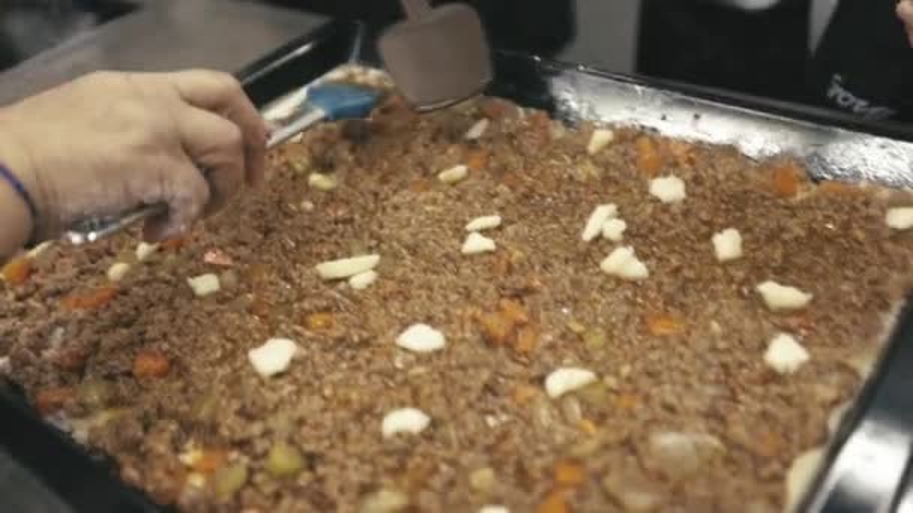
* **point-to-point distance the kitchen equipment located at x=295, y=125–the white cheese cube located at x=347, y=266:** 135 mm
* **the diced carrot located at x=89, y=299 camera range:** 875 mm
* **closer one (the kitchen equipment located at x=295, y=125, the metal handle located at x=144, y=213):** the metal handle
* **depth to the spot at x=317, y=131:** 1009 mm
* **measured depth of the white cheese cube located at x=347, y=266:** 873 mm
